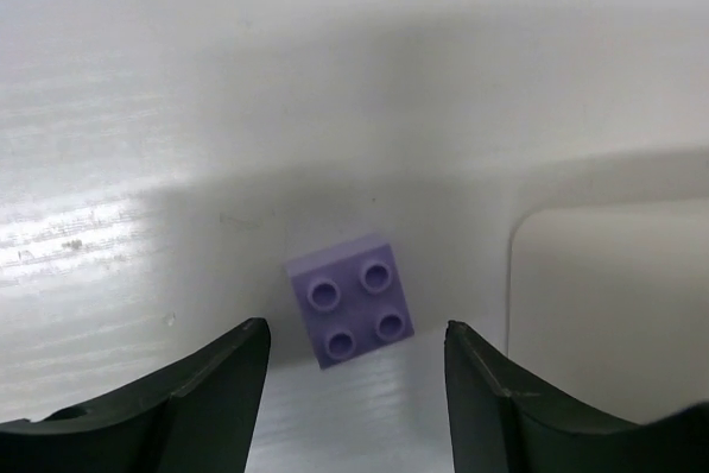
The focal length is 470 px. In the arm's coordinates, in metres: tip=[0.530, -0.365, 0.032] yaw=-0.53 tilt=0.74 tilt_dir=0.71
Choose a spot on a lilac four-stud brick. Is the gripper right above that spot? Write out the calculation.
Lilac four-stud brick: at (350, 301)
Going straight down, the gripper lands at: (348, 331)
Offset right in the picture ~ -0.002 m
Offset up in the picture ~ 0.013 m
Picture right, in the arm's axes = (cos(yaw), sin(yaw)) = (cos(-0.53), sin(-0.53)) = (0.863, -0.506)
Picture up, in the arm's axes = (-sin(yaw), cos(yaw)) = (0.506, 0.863)
Move = offset right * picture right + offset up * picture up = -0.002 * (0.863, -0.506) + 0.013 * (0.506, 0.863) = (0.005, 0.012) m
Target = tip + move = (0.530, -0.365) + (0.005, 0.012) = (0.535, -0.353) m
Distance to move = sqrt(0.005**2 + 0.012**2) = 0.013 m
Lined up (within 0.02 m)? 0.013 < 0.02, so yes
